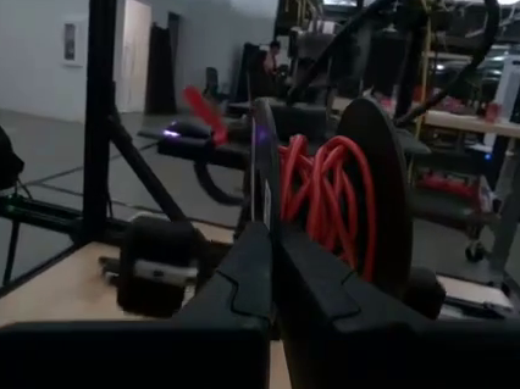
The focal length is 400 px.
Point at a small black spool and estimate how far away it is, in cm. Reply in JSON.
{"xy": [161, 243], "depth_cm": 23.3}
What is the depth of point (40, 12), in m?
4.911
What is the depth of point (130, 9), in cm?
525.0
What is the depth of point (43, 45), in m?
5.005
